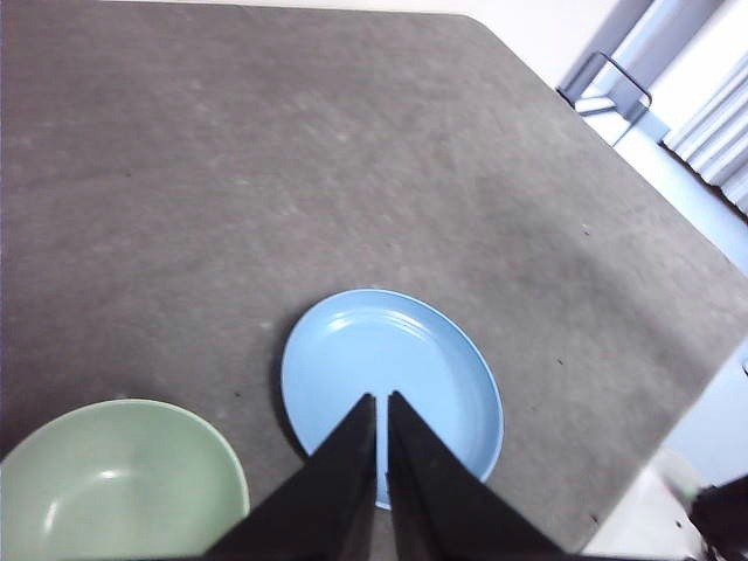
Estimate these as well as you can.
Relative to the gripper's current aim, how far over and up or down is the green bowl located at x=123, y=478? A rough figure will do. Reply in plain English.
That's 7 inches left and 7 inches down.
How far forward of the tool tip is the green bowl located at x=123, y=478, along the tool axis? A rough figure will do. Reply in plain English.
Roughly 7 inches ahead of the tips.
from the fingertips, is the blue plate located at x=375, y=341 under 11 inches away
Yes or no?
No.
